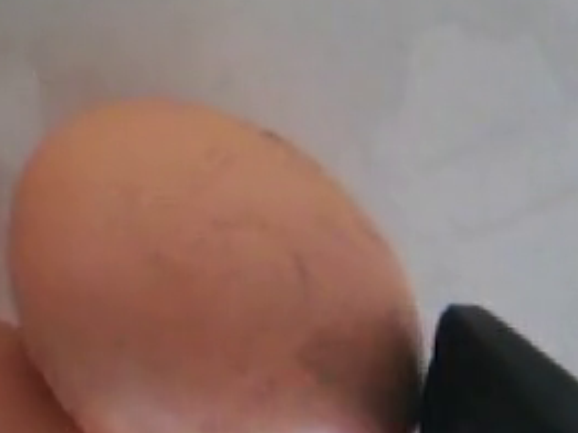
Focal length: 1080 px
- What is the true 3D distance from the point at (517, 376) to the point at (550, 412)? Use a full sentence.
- The distance of the point at (517, 376) from the point at (550, 412) is about 0.6 centimeters.
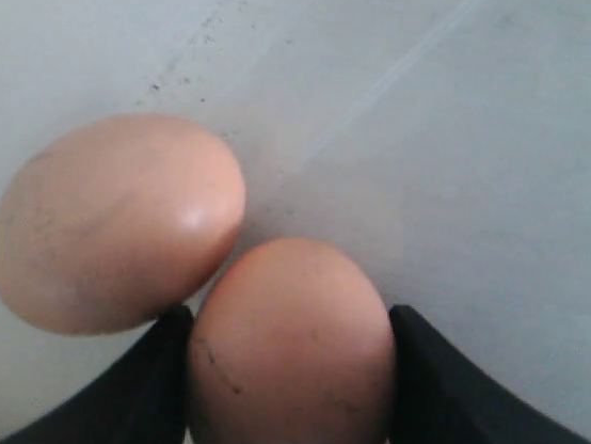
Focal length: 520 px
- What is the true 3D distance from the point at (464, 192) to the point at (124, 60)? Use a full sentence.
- The distance of the point at (464, 192) from the point at (124, 60) is about 8.7 centimeters.
